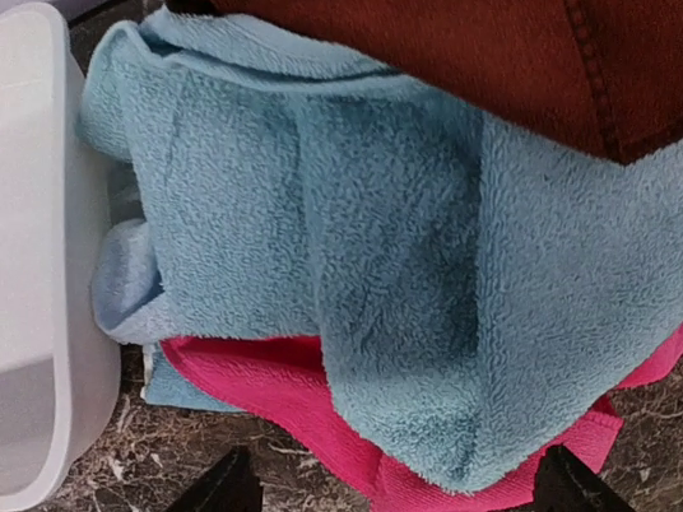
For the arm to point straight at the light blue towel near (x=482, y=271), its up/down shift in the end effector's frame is 3 cm up.
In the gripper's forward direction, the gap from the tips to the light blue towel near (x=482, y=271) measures 4 cm.
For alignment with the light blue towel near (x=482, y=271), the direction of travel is right.
